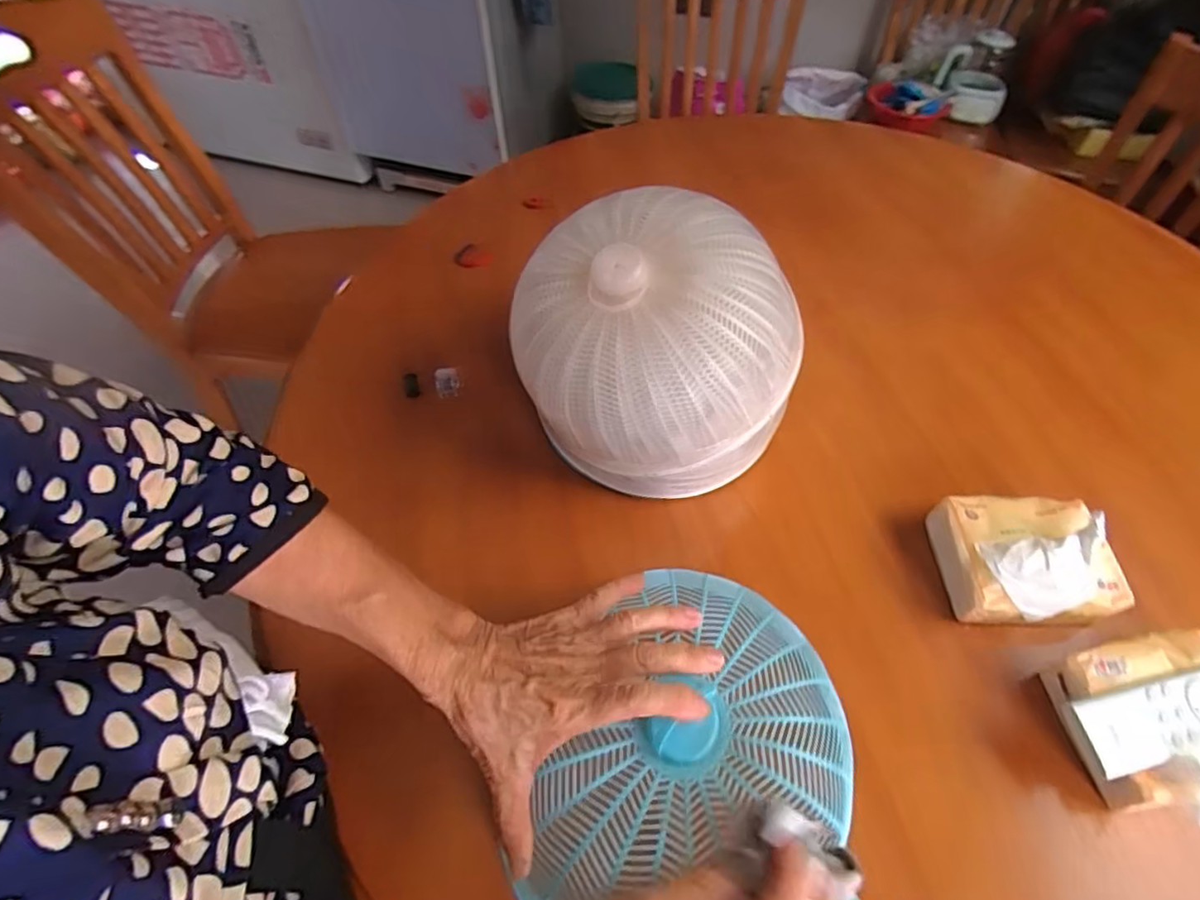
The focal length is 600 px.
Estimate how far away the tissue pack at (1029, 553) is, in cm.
50.6
